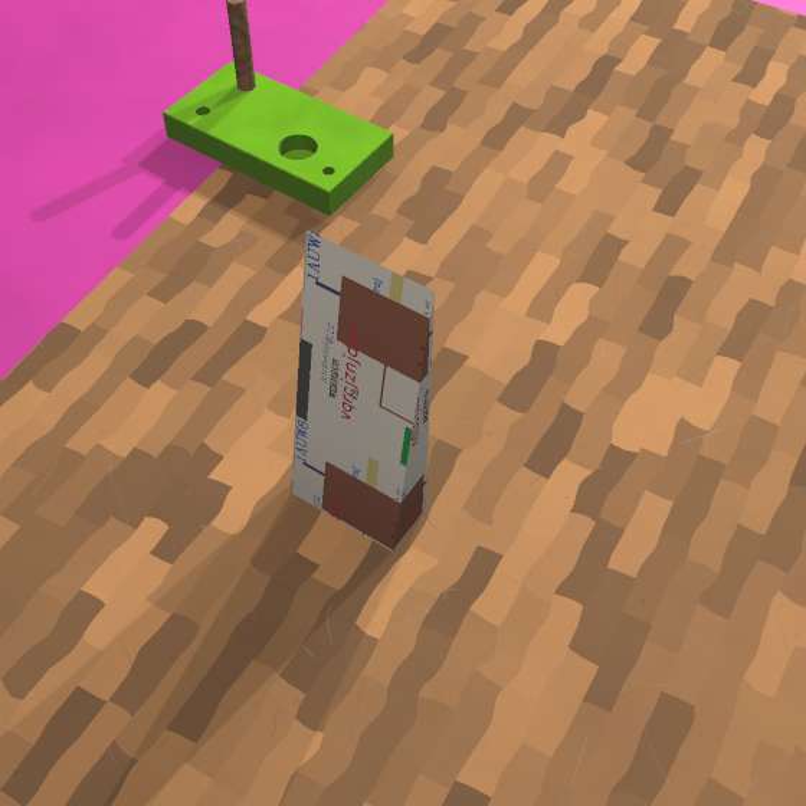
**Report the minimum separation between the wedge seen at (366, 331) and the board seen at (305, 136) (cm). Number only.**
12.4

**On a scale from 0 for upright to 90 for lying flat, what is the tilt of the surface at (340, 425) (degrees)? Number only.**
10

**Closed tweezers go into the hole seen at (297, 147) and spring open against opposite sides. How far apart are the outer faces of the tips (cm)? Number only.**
1.7

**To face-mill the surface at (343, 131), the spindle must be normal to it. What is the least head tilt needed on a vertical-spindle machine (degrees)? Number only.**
0

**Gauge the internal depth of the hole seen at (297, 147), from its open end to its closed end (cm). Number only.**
0.8

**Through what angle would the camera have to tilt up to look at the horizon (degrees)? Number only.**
52

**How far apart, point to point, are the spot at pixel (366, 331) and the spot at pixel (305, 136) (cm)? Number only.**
19.4

